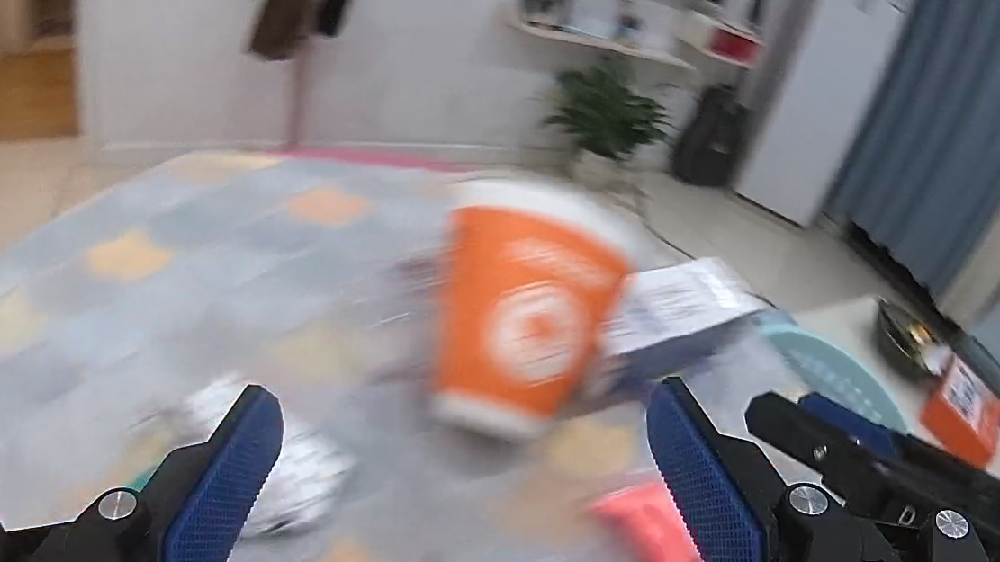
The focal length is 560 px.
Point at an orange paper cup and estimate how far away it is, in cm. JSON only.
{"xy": [526, 315], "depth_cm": 24.1}
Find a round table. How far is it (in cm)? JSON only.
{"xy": [43, 298], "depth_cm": 25.3}
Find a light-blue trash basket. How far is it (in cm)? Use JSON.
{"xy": [837, 379], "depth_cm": 55.3}
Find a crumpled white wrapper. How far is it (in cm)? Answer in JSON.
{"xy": [297, 478], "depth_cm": 21.9}
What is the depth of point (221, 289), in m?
0.302
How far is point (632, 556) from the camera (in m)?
0.227
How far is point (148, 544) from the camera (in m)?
0.062
